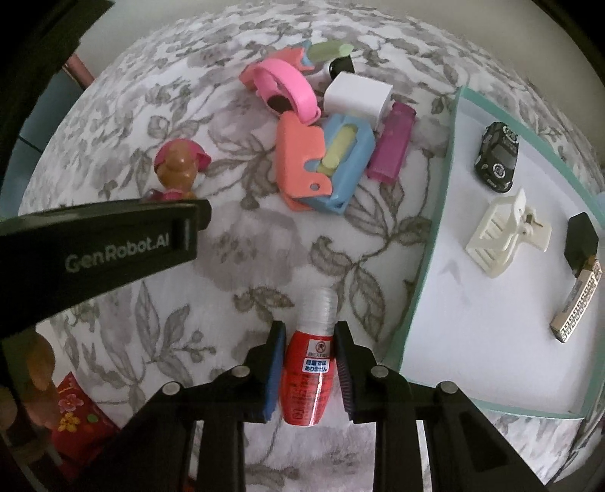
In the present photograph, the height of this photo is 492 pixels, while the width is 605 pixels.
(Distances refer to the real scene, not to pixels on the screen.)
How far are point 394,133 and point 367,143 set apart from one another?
31 mm

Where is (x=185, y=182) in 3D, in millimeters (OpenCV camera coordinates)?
(-78, -55, 129)

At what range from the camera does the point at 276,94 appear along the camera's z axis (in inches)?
5.88

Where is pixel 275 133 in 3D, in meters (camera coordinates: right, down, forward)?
(-0.024, -0.101, 0.154)

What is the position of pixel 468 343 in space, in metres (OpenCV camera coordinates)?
(0.103, 0.049, 0.117)

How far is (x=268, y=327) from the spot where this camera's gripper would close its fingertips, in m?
0.02

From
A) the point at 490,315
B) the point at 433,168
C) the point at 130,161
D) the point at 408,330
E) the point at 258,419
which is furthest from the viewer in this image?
the point at 130,161

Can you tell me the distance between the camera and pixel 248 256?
14.0 cm

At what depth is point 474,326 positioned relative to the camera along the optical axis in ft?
0.39

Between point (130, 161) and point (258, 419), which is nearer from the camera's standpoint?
point (258, 419)

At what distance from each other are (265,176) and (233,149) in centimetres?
4.0

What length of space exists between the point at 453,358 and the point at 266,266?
0.431 feet

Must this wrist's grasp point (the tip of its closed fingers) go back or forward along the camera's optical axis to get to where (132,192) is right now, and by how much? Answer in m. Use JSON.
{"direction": "forward", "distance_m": 0.028}

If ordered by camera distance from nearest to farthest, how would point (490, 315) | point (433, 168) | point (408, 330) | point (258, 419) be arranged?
point (258, 419) < point (408, 330) < point (490, 315) < point (433, 168)

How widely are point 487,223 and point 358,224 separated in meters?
0.09

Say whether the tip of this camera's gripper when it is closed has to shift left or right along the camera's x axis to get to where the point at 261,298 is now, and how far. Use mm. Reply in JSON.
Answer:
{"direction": "left", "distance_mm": 28}

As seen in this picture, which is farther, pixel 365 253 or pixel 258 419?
pixel 365 253

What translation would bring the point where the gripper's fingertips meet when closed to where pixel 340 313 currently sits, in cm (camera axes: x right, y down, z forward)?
(1.8, -1.0, 0.1)

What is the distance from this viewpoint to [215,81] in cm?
17.5

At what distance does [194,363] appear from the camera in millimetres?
130

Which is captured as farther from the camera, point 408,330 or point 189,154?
point 189,154

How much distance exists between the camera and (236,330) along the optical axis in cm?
13.2

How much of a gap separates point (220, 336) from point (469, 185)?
20.0cm

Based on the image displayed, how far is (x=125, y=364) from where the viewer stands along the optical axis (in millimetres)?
132

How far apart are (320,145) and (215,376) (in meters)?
0.16

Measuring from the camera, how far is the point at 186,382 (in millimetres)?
128

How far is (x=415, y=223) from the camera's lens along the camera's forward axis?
13.5 centimetres
